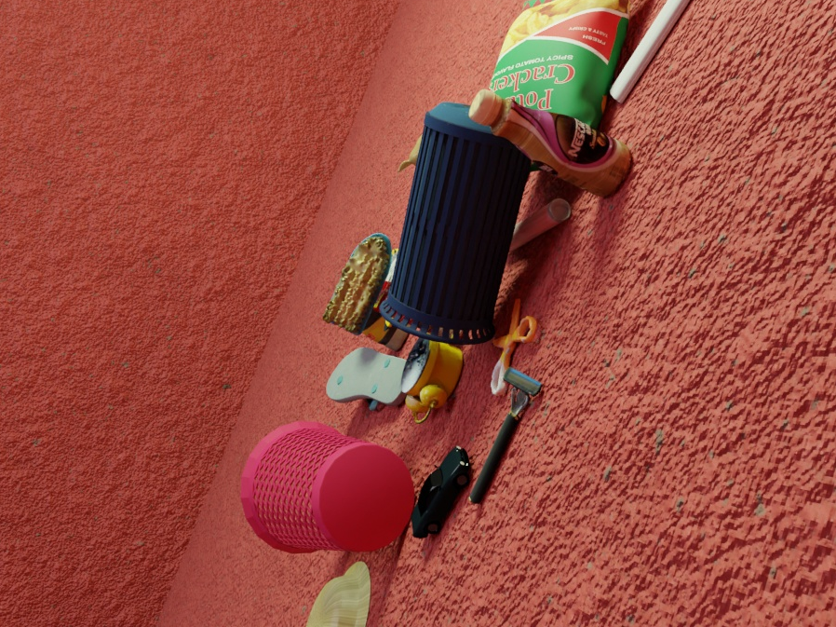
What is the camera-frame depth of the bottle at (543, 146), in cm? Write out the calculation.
Edges: (472, 100), (625, 177)
True size across the line of sight ≈ 17.1 cm
Apparent size = √((625 - 472)² + (177 - 100)²) = 171 px
Focal length ≈ 850 px
Distance from the camera = focal length · true size / apparent size = 850 · 17.1 / 171 = 85.0 cm
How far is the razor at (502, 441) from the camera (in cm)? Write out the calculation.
Edges: (535, 379), (470, 501)
True size across the line of sight ≈ 13.9 cm
Apparent size = √((535 - 470)² + (501 - 379)²) = 138 px
Distance from the camera = focal length · true size / apparent size = 850 · 13.9 / 138 = 85.6 cm
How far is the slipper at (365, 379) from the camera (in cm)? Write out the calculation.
Edges: (327, 381), (401, 381)
True size across the line of sight ≈ 11.9 cm
Apparent size = 401 - 327 = 74 px
Distance from the camera = focal length · true size / apparent size = 850 · 11.9 / 74 = 136.7 cm
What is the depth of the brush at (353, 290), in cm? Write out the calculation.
Edges: (383, 234), (343, 328)
True size across the line of sight ≈ 13.5 cm
Apparent size = √((383 - 343)² + (328 - 234)²) = 102 px
Distance from the camera = focal length · true size / apparent size = 850 · 13.5 / 102 = 112.5 cm
